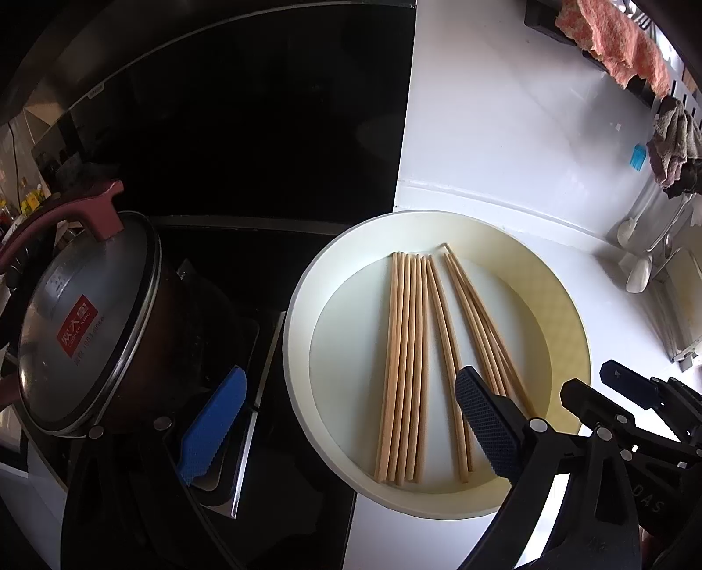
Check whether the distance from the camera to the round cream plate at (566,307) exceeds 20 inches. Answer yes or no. No.
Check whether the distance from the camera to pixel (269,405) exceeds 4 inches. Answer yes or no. Yes.
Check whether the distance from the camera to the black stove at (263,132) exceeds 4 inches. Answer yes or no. Yes.
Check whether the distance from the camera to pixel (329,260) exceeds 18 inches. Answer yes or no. No.
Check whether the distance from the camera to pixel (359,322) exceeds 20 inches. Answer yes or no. No.
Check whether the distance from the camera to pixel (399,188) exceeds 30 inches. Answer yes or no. No.
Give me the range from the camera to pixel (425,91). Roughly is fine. Approximately 10 inches.
